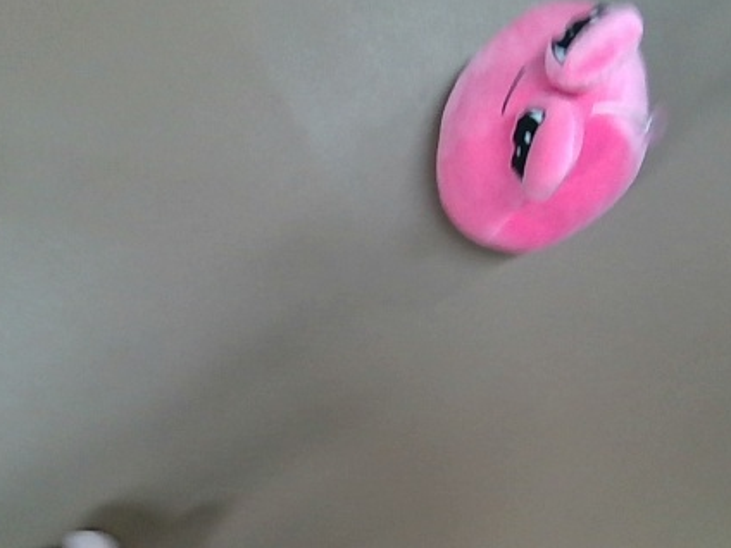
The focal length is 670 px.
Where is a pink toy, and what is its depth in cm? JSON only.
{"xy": [543, 133], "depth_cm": 41.9}
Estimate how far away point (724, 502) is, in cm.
68.4
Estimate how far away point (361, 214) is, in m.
0.594
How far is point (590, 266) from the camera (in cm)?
61.6
